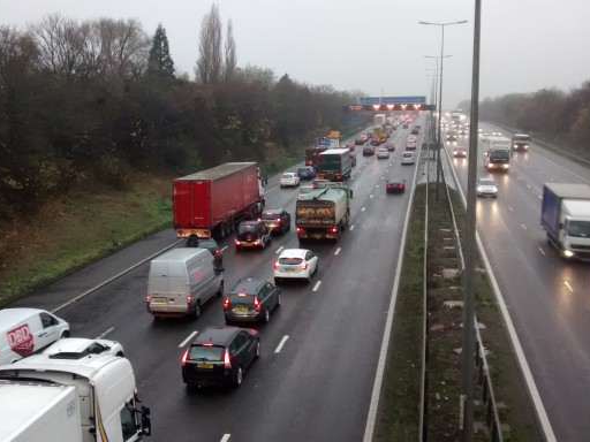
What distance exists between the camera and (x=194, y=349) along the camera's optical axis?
1724cm

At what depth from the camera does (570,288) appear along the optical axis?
27313 millimetres

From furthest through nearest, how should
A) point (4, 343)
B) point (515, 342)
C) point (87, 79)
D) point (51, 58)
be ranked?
point (51, 58)
point (87, 79)
point (515, 342)
point (4, 343)

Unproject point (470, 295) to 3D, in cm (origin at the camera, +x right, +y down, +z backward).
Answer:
(325, 138, -1279)

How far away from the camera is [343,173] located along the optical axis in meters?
66.4

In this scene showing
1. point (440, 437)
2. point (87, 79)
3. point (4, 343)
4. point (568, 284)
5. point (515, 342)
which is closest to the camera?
point (440, 437)

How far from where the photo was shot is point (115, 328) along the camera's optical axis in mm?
22729

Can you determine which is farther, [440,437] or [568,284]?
[568,284]

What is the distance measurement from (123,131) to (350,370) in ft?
133

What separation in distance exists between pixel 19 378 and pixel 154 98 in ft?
161

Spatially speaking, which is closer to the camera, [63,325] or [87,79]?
[63,325]

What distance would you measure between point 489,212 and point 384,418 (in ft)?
108

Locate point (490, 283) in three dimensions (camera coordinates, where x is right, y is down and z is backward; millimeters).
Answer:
(7828, 2523, -27726)

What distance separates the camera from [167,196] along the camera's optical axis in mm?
51941

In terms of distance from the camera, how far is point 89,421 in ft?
34.4

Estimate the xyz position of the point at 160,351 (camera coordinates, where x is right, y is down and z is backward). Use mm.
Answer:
(-4068, 3965, -20368)

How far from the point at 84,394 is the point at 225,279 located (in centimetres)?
1922

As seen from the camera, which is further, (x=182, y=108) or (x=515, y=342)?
(x=182, y=108)

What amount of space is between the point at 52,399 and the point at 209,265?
1644 centimetres

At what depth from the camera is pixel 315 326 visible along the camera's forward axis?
22.8 meters

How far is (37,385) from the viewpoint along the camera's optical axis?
9598 millimetres

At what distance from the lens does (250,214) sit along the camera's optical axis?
4441 centimetres

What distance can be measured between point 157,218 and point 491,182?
26679 mm
